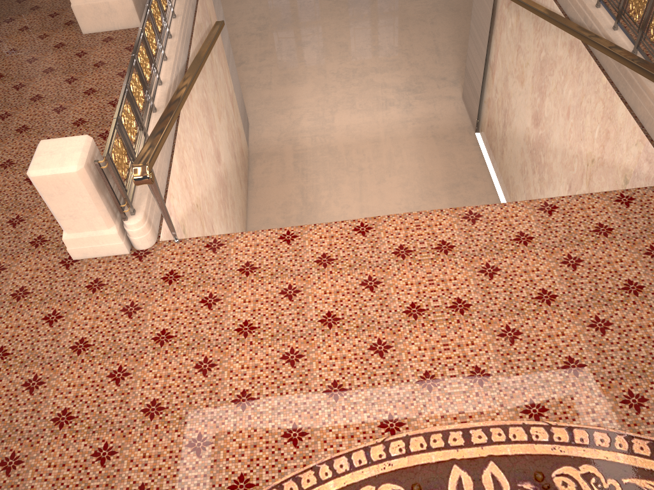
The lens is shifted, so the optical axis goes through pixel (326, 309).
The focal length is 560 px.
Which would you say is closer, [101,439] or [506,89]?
[101,439]

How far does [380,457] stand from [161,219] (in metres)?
2.63

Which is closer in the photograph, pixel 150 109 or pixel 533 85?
pixel 150 109

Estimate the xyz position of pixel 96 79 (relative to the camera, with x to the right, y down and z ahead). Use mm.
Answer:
(-2443, -2438, 5955)

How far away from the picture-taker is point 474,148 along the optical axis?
9.33 metres

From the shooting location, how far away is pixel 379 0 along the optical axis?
12806mm

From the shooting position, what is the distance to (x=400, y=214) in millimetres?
4320

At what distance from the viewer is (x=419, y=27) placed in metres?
11.9

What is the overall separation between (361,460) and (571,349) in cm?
147

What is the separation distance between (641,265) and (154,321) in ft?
11.0

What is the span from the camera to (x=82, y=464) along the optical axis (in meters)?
3.30

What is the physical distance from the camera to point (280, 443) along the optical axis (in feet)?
10.7

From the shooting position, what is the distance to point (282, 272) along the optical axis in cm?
406

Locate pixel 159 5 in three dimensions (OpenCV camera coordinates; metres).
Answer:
(-1.65, -3.01, 5.56)

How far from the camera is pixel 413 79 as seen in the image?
1074cm

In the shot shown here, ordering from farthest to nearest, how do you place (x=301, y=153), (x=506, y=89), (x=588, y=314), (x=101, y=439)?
(x=301, y=153), (x=506, y=89), (x=588, y=314), (x=101, y=439)

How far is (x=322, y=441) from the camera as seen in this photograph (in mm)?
3250

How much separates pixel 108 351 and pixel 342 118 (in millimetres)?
7630

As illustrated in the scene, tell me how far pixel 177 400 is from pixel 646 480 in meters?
2.68

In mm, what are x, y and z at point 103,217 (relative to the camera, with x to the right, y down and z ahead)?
(-1609, -661, 4057)

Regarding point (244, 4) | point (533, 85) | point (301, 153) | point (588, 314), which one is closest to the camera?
point (588, 314)

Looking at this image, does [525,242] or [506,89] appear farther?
[506,89]

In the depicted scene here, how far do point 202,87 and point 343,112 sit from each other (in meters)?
4.27
